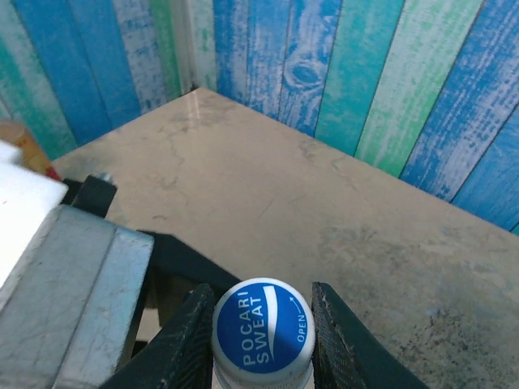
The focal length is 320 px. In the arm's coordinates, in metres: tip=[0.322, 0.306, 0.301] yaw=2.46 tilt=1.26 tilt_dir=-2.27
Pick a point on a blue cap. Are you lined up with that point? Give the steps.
Blue cap: at (262, 327)
Going straight down, the gripper lands at: (264, 300)
Error right in the picture ≈ -0.001 m
Error up in the picture ≈ -0.011 m
Picture right, in the arm's axes = (cos(yaw), sin(yaw)) = (cos(2.46), sin(2.46)) = (-0.777, 0.630)
Picture up, in the arm's axes = (-sin(yaw), cos(yaw)) = (-0.630, -0.777)
Move = error right × picture right + error up × picture up = -0.001 × (-0.777, 0.630) + (-0.011) × (-0.630, -0.777) = (0.008, 0.008) m
Goal = tip + move = (0.322, 0.306) + (0.008, 0.008) = (0.330, 0.314) m
Distance to move = √(0.008² + 0.008²) = 0.011 m
Lined up (within 0.02 m)? 0.011 < 0.02, so yes
